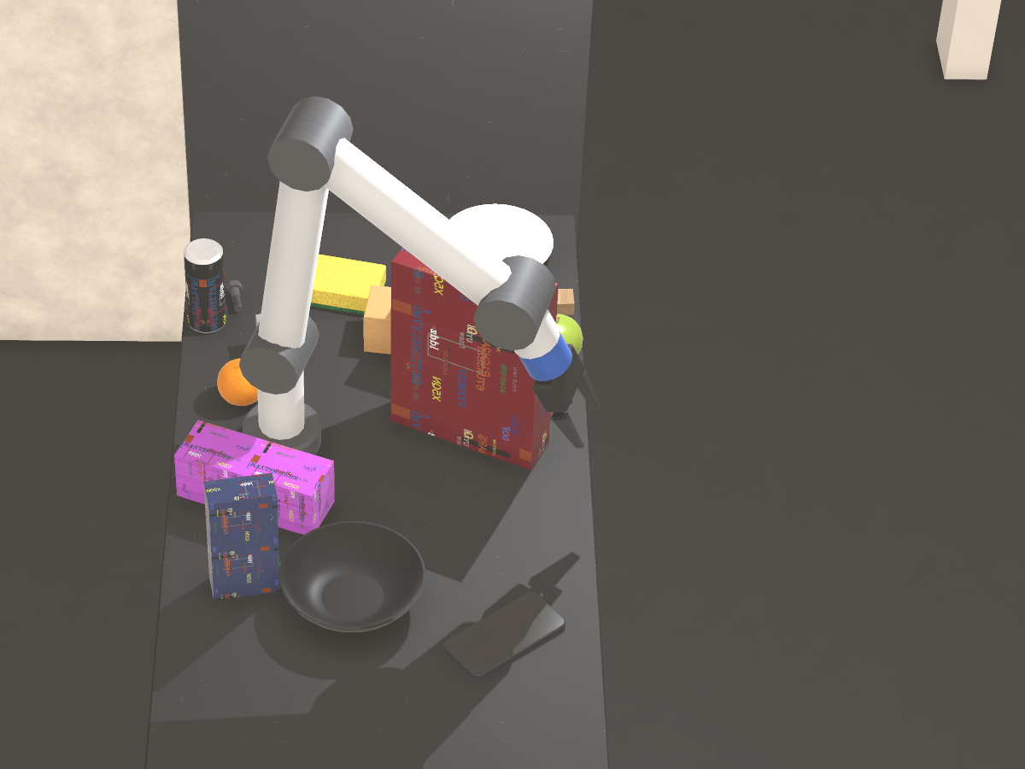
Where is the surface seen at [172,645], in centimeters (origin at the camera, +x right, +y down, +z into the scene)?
(-42.2, 32.4, 357.1)

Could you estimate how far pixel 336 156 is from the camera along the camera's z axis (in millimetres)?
3438

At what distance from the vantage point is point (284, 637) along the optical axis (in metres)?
3.587

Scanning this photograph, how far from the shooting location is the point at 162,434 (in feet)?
16.823

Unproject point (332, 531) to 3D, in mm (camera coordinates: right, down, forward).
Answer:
(-229, 187, 3668)

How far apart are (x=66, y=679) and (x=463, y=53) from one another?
1327 millimetres

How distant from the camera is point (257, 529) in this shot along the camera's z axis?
11.662 ft

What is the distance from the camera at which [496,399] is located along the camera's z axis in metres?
3.752

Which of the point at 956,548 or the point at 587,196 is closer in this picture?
the point at 956,548

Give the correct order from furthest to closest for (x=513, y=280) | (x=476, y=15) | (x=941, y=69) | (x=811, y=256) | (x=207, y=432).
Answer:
1. (x=941, y=69)
2. (x=811, y=256)
3. (x=476, y=15)
4. (x=207, y=432)
5. (x=513, y=280)

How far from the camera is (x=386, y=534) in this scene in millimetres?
3666

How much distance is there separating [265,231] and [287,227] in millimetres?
620

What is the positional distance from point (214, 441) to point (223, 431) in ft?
0.066

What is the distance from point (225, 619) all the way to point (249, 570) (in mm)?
69

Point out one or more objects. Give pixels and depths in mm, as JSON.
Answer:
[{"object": "bolt", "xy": [235, 294], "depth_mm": 4021}, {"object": "bowl", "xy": [352, 576], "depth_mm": 3660}]

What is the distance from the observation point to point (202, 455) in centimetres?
370.4

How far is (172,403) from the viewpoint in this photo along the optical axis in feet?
17.011
